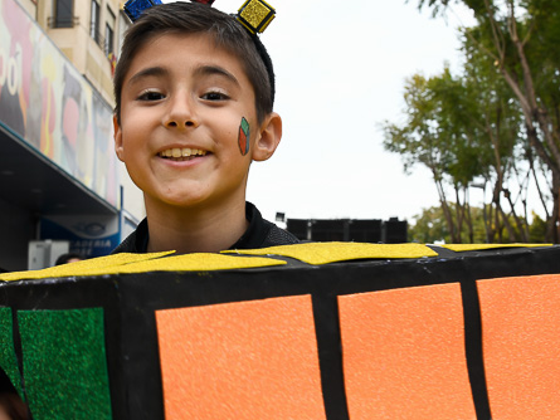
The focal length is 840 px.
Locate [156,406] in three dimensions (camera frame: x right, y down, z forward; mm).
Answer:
(-111, 177, 754)

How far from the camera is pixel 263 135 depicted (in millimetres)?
1679

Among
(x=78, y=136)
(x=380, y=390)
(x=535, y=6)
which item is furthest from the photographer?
(x=535, y=6)

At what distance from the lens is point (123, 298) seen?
0.75m

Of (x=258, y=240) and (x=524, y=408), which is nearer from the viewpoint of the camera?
(x=524, y=408)

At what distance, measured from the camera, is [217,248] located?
1.56m

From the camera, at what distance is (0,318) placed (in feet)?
3.06

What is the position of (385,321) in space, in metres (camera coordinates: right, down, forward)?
(0.11, 0.12, 0.92)

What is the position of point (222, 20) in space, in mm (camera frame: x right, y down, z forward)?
(-110, -356, 1565)

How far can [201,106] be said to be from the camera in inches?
57.7

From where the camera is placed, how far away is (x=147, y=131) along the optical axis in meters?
1.45

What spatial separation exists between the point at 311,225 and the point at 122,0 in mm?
8657

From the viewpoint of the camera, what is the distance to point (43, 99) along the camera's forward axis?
12.5 metres

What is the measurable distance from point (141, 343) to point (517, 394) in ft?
1.61

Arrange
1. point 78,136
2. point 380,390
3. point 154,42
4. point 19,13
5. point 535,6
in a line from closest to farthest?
1. point 380,390
2. point 154,42
3. point 19,13
4. point 78,136
5. point 535,6

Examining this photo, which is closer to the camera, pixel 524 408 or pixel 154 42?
pixel 524 408

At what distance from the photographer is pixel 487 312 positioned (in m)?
1.00

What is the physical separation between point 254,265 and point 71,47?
18.4m

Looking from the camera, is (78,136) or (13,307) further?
(78,136)

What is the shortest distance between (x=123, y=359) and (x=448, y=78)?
2725 cm

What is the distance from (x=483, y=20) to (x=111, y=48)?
923 centimetres

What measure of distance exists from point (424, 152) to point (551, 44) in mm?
13653

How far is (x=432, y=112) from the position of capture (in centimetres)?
2999
